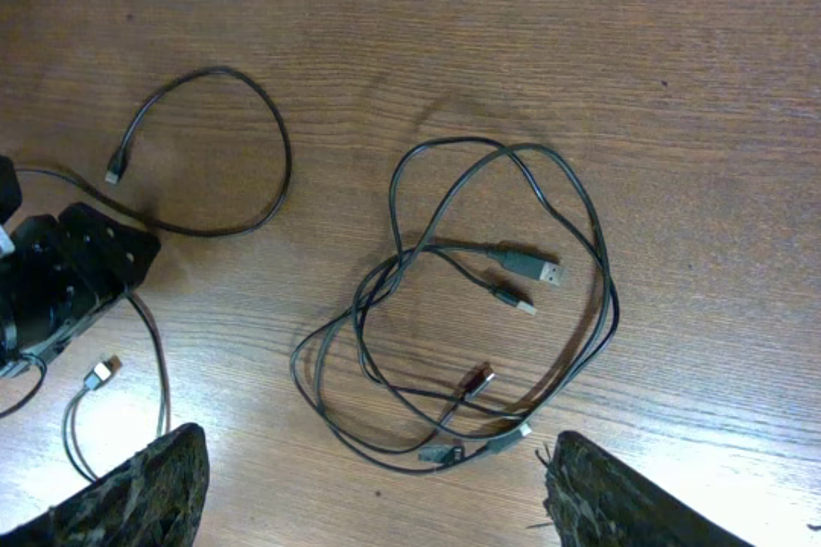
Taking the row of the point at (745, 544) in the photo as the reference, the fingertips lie above it.
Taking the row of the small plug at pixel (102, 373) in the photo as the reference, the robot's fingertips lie below it.
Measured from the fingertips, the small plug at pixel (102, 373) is 41 cm away.
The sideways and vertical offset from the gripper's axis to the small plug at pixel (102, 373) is 25 cm left and 19 cm down.
